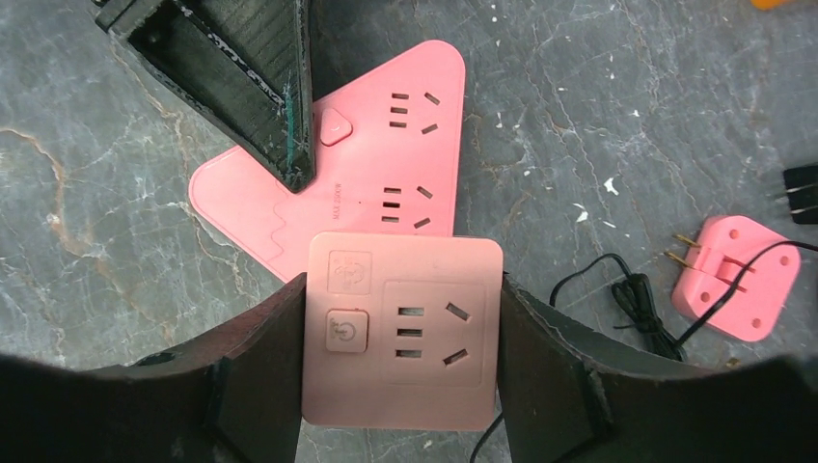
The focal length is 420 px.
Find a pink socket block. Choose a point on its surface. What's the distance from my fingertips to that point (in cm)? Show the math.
Where the fingertips would meet: at (402, 279), depth ≈ 15.0 cm
Pink socket block: at (401, 318), depth ≈ 12.3 cm
Forward = object depth − fingertip depth = 12.3 − 15.0 = -2.7 cm
Right of the fingertips ≈ 0.0 cm
Down from the fingertips ≈ 0.9 cm
Total distance = √(forward² + right² + down²) = √((-2.7)² + 0.0² + 0.9²) = 2.8 cm
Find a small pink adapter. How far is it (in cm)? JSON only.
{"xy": [734, 236], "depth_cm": 23.8}
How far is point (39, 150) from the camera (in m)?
0.214
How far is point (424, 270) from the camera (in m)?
0.124
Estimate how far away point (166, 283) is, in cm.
22.1
